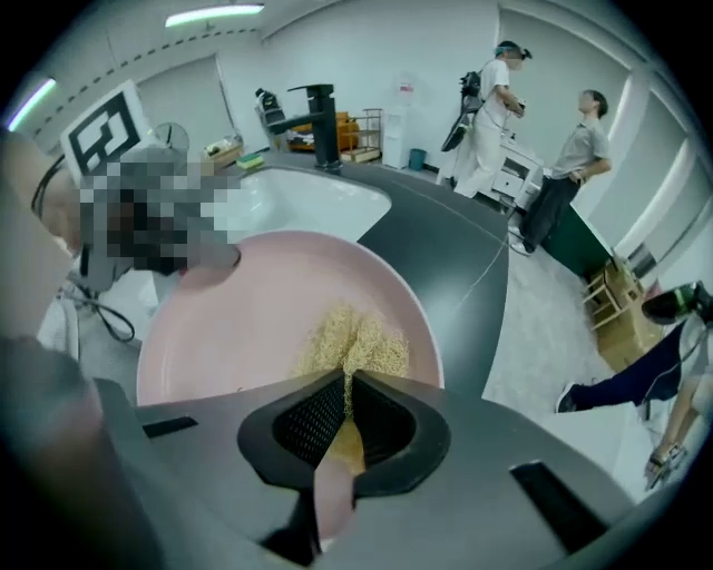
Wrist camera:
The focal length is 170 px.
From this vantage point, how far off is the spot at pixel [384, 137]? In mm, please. 1747 mm
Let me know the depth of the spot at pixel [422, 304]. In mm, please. 154 mm
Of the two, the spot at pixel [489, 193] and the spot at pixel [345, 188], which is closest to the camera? the spot at pixel [345, 188]
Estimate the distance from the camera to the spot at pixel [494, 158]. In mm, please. 1009 mm
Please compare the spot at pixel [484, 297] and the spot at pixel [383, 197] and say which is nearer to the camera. the spot at pixel [484, 297]
